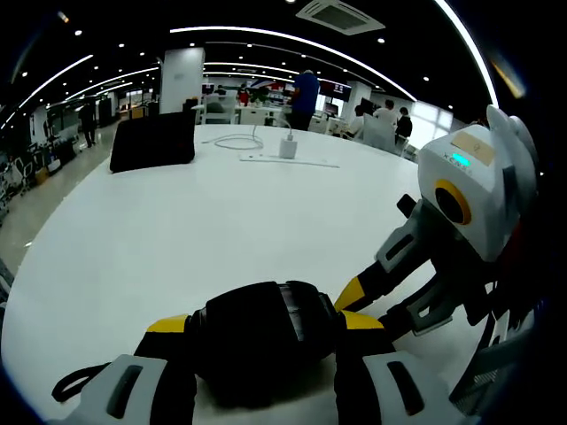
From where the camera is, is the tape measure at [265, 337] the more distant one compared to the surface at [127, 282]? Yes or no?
No.
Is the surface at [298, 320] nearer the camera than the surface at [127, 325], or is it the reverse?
The surface at [298, 320].
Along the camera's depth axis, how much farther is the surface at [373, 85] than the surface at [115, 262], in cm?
~410.4 centimeters.
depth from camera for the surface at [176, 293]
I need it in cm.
~15.5 centimeters.
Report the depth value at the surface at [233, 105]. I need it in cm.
~236.2 centimeters.
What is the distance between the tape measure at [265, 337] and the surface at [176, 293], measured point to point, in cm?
~12.0 centimeters.
